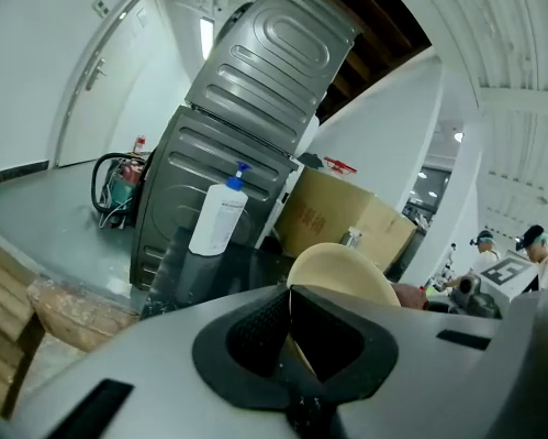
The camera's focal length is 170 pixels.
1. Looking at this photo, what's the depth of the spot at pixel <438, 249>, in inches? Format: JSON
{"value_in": 46.6}
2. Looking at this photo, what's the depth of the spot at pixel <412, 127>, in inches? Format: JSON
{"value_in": 36.9}
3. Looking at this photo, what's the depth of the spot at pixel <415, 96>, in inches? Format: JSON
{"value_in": 36.1}
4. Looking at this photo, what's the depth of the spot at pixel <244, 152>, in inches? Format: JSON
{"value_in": 23.5}
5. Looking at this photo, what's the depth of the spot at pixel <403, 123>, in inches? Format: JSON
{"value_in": 39.9}
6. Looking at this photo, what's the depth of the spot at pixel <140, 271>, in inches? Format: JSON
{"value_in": 25.5}
